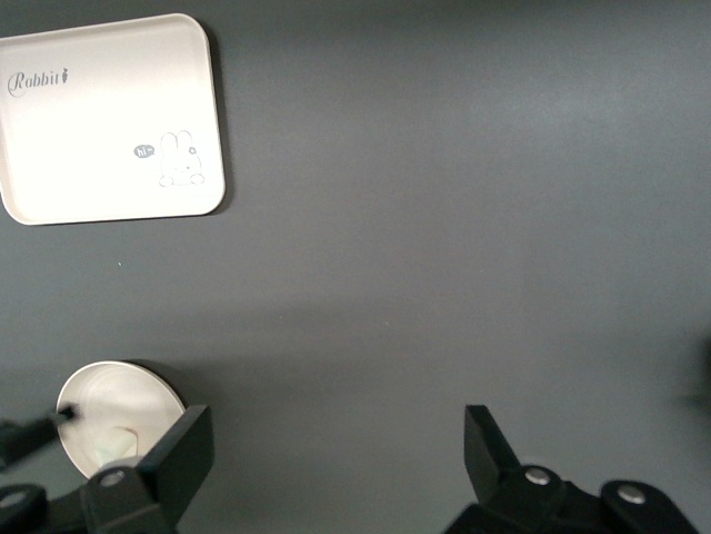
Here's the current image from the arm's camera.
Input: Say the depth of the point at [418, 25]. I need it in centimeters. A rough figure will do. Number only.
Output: 45
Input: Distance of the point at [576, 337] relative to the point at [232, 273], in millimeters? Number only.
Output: 412
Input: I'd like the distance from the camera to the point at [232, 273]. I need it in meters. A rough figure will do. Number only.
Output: 0.53
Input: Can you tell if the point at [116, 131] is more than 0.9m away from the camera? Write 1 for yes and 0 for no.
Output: 0
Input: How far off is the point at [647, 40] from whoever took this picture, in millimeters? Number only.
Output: 419
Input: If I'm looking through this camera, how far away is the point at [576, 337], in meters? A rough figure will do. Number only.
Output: 0.48
